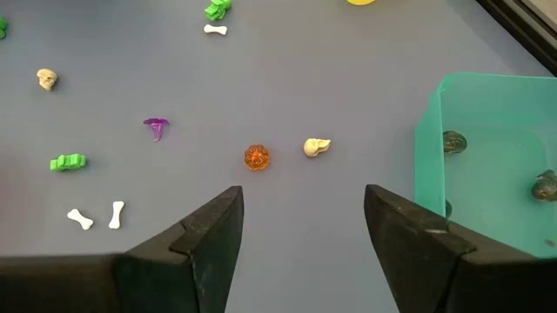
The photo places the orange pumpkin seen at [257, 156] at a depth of ten inches.
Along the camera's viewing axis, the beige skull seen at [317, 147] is ten inches out.
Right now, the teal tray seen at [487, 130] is nine inches from the gripper tips.
